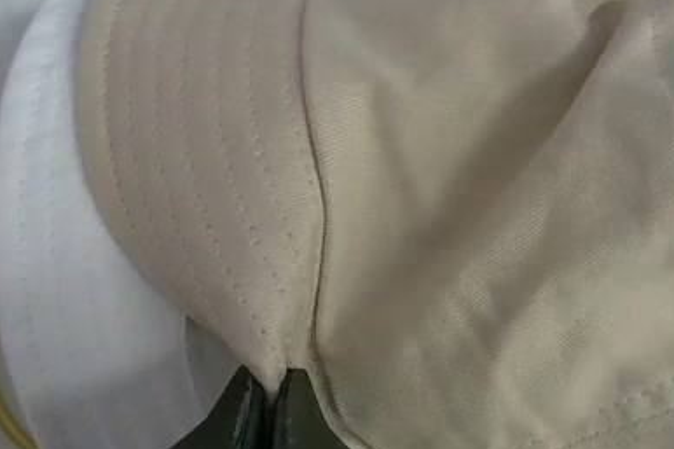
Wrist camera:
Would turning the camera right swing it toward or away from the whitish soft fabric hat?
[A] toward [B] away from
[A]
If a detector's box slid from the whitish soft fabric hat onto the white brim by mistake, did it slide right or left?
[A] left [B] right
[A]
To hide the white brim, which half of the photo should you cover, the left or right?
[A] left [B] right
[A]
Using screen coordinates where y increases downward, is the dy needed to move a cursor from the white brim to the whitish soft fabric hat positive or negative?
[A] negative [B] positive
[A]
